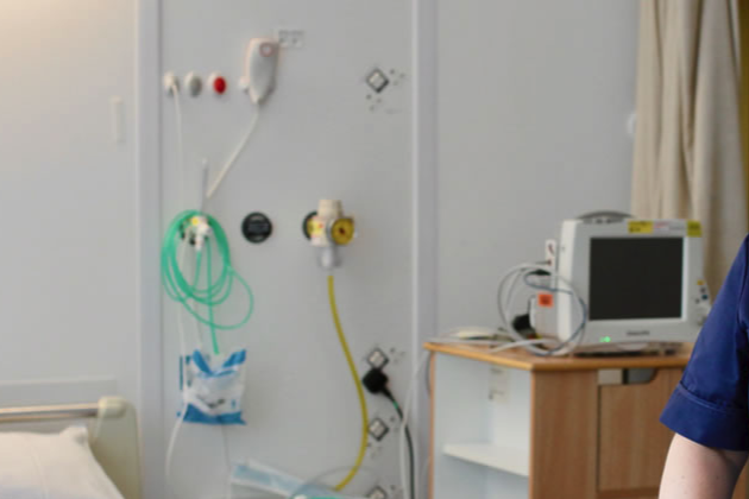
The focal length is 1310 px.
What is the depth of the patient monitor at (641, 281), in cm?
283.2
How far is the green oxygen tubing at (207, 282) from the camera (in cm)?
302.1
